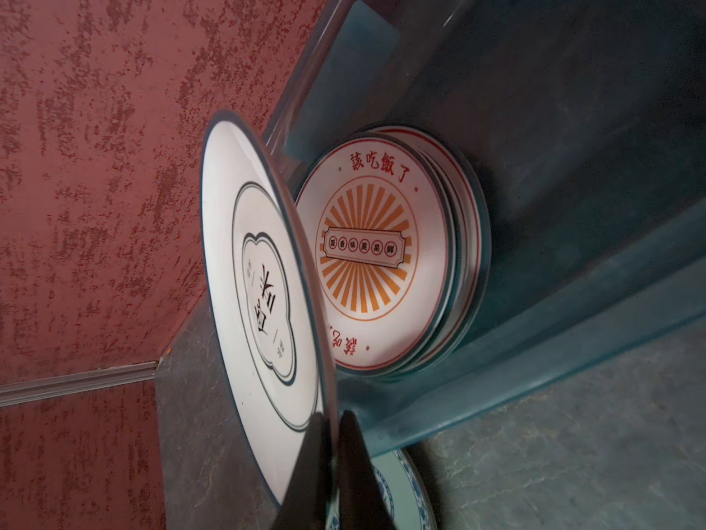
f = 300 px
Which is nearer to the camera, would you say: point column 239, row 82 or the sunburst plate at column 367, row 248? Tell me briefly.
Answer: Closer: the sunburst plate at column 367, row 248
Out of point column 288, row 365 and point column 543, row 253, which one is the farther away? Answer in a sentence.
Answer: I'd go with point column 543, row 253.
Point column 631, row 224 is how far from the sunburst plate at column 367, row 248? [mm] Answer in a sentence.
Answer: I'd say 157 mm.
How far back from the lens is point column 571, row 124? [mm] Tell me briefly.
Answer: Close to 189 mm.
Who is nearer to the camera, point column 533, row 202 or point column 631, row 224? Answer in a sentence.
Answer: Point column 631, row 224 is closer to the camera.
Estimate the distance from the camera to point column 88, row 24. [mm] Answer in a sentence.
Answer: I'd estimate 210 mm.
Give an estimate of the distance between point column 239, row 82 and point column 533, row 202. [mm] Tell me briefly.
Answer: Around 283 mm, point to point.
